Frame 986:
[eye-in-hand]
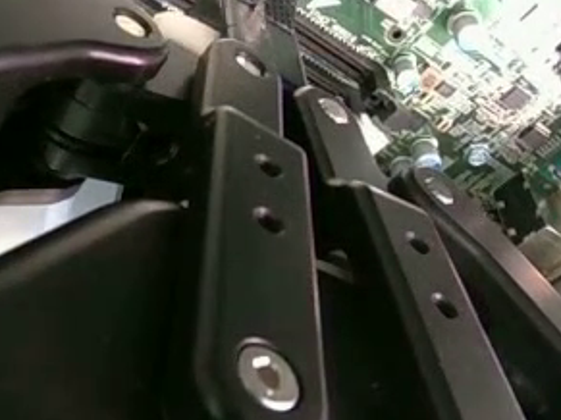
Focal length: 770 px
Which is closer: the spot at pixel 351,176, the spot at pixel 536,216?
The spot at pixel 351,176.
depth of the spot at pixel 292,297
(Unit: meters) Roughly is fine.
Approximately 0.08 m.
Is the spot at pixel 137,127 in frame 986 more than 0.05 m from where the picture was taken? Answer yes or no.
Yes.
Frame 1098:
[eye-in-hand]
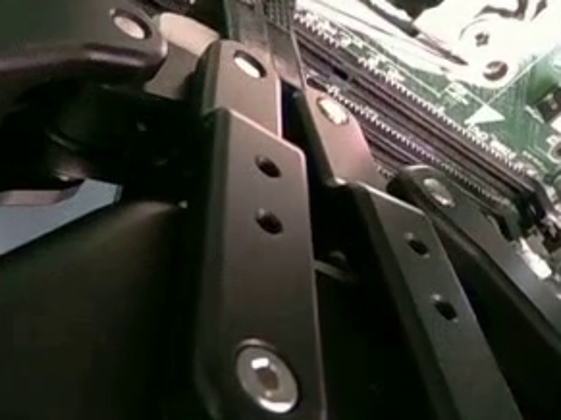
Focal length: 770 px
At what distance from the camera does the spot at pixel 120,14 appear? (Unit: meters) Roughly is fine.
Approximately 0.12 m.
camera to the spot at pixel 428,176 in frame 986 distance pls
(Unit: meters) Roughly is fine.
Approximately 0.14 m.
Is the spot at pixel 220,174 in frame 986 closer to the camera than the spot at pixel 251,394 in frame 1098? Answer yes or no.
No.
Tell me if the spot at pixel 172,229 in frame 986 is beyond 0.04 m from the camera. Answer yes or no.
Yes.
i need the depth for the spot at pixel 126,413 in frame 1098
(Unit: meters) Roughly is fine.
Approximately 0.07 m.
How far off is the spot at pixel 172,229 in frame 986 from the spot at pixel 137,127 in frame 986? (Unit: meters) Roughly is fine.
Approximately 0.03 m.
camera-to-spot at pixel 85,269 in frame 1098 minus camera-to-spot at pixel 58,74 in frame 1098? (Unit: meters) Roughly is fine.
Approximately -0.02 m.
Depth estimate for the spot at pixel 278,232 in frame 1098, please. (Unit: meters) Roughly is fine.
Approximately 0.09 m.
